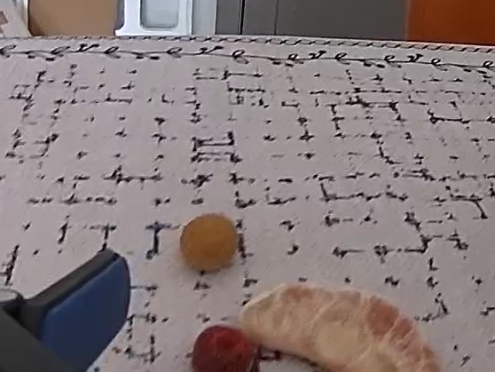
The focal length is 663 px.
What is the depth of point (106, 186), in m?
0.334
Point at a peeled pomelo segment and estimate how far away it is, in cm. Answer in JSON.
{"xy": [350, 346], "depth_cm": 25.1}
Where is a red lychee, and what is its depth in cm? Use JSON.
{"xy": [221, 357], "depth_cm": 23.1}
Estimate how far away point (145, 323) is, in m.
0.256
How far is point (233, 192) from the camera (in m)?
0.348
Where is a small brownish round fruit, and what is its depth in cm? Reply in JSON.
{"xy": [209, 241], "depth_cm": 28.4}
